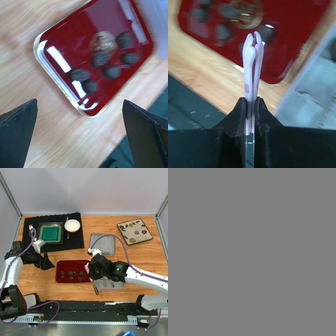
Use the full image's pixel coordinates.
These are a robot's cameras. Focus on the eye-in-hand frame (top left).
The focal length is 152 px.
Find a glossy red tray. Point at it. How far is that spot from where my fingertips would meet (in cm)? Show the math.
Where the fingertips would meet: pixel (79, 104), depth ≈ 14.9 cm
Glossy red tray: pixel (76, 38), depth ≈ 26.8 cm
Forward = object depth − fingertip depth = 26.8 − 14.9 = 11.9 cm
Right of the fingertips ≈ -0.6 cm
Down from the fingertips ≈ -10.2 cm
Total distance = √(forward² + right² + down²) = √(11.9² + (-0.6)² + (-10.2)²) = 15.7 cm
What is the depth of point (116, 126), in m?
0.321
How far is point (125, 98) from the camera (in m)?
0.332
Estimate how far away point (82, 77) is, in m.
0.258
